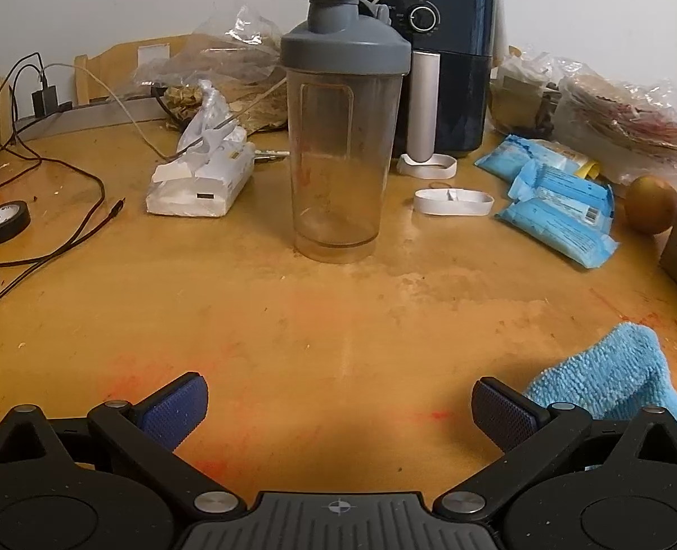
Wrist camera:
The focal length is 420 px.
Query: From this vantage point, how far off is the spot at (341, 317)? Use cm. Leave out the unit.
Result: 30.3
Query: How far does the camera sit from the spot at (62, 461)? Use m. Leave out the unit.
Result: 0.065
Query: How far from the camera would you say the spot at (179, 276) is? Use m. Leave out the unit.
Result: 0.331
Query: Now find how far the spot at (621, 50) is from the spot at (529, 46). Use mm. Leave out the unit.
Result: 321
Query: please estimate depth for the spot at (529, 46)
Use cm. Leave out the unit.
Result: 88.2
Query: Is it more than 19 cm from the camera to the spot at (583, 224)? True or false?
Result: True
